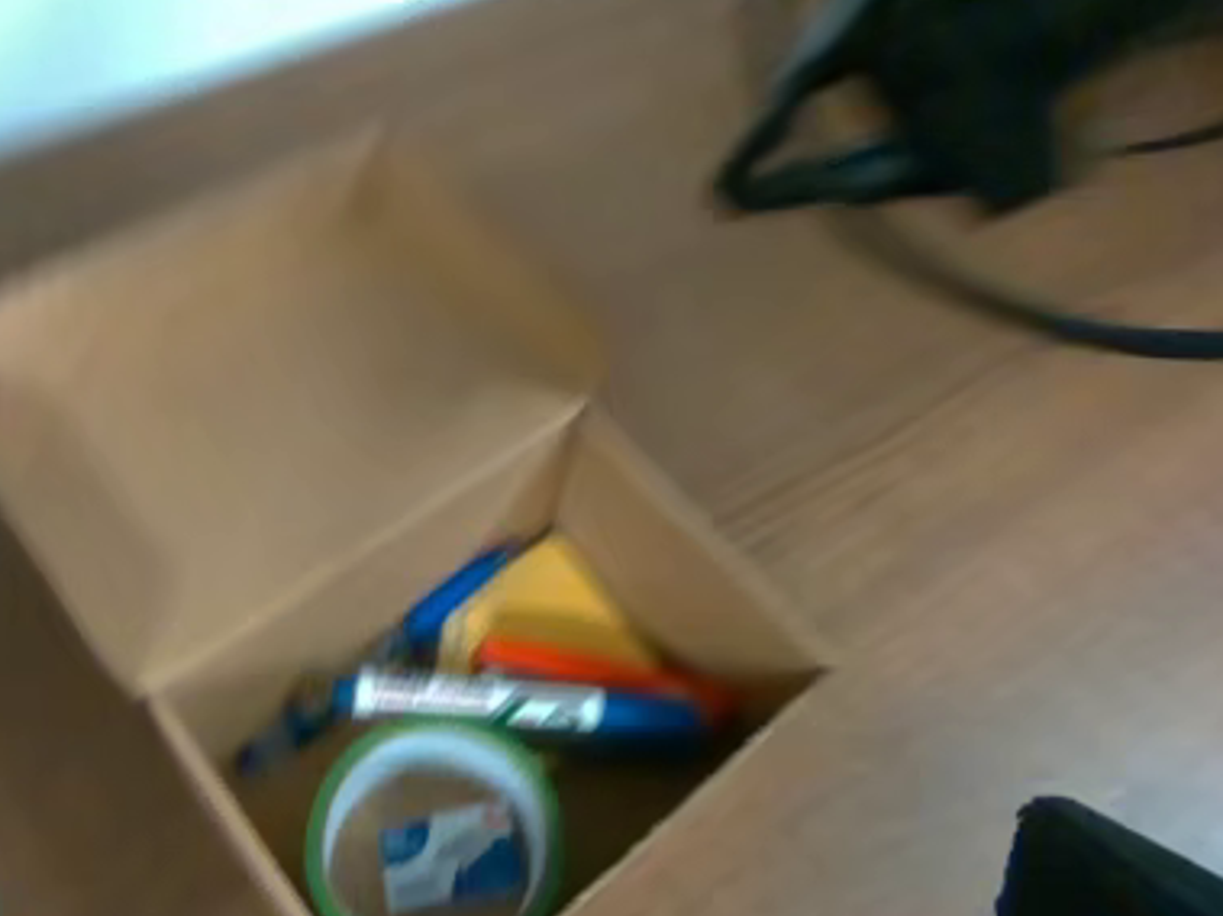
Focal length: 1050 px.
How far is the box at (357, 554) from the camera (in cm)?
37.8
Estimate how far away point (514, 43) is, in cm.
67.1
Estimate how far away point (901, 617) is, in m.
0.485
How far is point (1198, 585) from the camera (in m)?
0.512
